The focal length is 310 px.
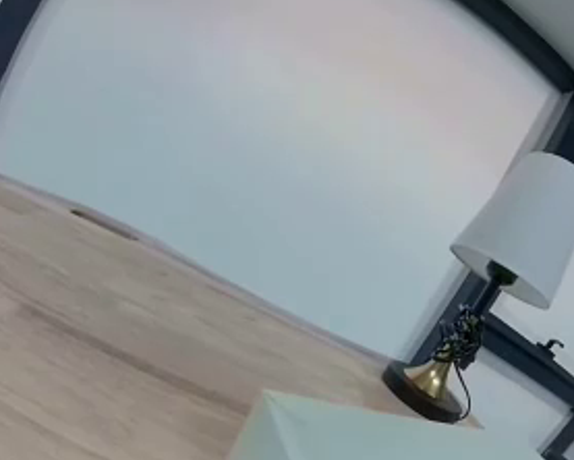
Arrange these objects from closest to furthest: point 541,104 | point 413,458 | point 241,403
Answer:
point 413,458
point 241,403
point 541,104

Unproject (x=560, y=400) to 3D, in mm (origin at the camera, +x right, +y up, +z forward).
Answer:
(1112, -598, 844)

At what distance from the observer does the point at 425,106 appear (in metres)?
0.857

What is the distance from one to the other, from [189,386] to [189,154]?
2.500 feet

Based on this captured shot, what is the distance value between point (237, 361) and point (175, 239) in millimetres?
672

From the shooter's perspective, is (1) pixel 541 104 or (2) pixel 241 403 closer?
(2) pixel 241 403

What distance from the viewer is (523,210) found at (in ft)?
1.075

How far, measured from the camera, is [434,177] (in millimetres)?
862

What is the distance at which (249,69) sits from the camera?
2.825ft

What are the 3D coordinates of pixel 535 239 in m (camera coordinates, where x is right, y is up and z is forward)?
(0.282, 0.010, 0.306)

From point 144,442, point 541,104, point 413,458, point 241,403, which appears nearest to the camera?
point 413,458

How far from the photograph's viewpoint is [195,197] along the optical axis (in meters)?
0.869

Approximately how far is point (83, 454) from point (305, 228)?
778 millimetres

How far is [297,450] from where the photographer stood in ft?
0.323

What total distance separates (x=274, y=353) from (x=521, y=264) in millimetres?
297

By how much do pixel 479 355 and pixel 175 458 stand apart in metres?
1.021

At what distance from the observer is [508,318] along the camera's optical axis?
841mm

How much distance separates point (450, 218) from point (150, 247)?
782mm

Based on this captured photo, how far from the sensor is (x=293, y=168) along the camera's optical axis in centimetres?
86.3

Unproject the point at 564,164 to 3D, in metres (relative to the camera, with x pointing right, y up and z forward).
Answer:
(0.331, 0.109, 0.321)

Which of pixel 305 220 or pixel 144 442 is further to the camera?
pixel 305 220

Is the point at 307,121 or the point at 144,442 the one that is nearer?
the point at 144,442

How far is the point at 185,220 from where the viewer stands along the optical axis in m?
0.871
